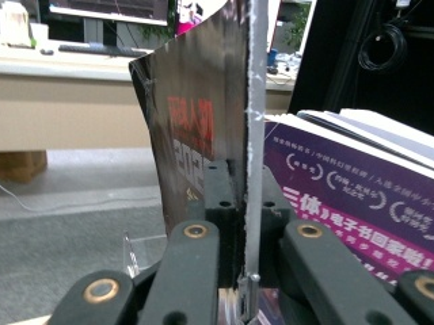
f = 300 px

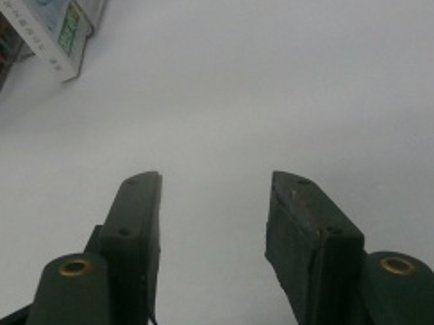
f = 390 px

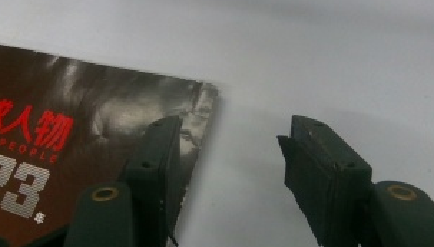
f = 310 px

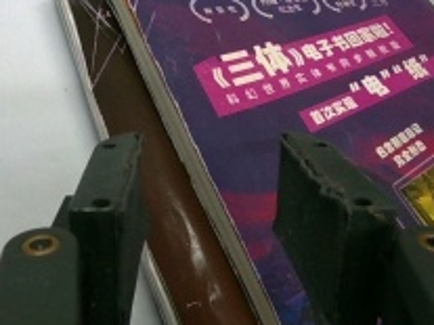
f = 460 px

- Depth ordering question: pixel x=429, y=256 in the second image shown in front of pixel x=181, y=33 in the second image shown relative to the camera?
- yes
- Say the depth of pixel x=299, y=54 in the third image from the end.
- Looks like 21 cm.
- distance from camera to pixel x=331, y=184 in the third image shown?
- Looks like 7 cm.
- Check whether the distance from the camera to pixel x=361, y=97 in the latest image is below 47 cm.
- yes
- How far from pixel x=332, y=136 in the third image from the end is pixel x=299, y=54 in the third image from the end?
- Just about 6 cm.
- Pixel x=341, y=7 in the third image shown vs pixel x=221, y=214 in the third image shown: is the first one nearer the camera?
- no
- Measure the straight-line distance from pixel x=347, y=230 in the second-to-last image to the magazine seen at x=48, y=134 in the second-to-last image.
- They're about 14 cm apart.
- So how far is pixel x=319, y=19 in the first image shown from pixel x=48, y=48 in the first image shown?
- Best guess: 121 cm.
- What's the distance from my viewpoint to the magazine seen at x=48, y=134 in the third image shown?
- The magazine seen at x=48, y=134 in the third image shown sits about 15 cm away.
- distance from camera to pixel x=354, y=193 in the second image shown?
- Its depth is about 16 cm.
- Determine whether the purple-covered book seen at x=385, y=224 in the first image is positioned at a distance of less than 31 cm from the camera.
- yes
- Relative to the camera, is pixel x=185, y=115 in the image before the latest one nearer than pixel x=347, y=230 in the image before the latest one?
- no
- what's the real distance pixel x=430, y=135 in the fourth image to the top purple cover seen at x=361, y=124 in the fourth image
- Roughly 4 cm.
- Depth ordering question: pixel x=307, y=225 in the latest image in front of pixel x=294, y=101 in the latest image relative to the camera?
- yes
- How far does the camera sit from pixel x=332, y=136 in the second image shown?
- 18 cm, roughly.
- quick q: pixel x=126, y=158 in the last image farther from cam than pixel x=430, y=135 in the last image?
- no
